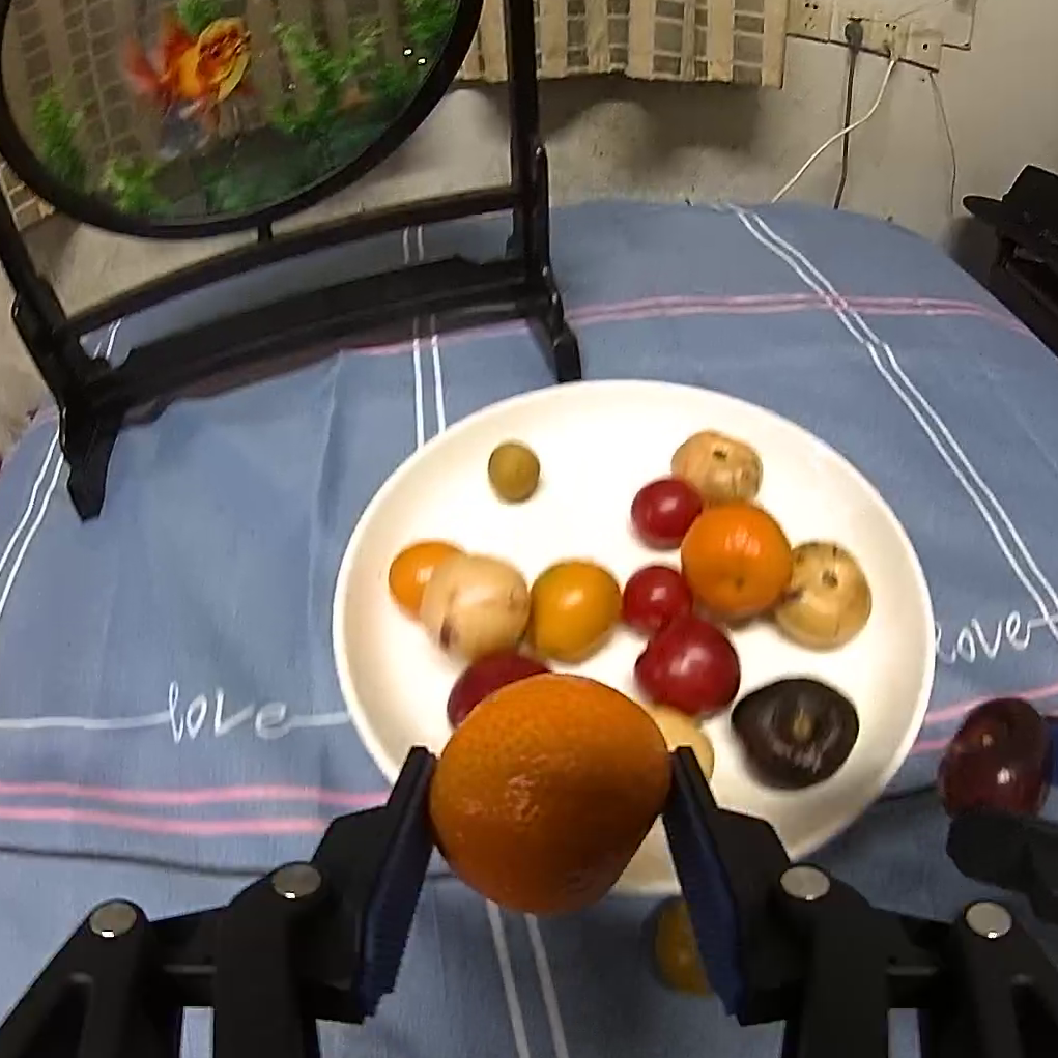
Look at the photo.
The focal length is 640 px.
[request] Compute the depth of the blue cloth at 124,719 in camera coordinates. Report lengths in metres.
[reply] Roughly 0.255 m
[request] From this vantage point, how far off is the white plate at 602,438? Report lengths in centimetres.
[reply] Roughly 32.6 cm
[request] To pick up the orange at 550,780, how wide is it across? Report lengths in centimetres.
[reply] Roughly 3.7 cm
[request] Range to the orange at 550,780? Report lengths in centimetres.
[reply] Roughly 9.6 cm
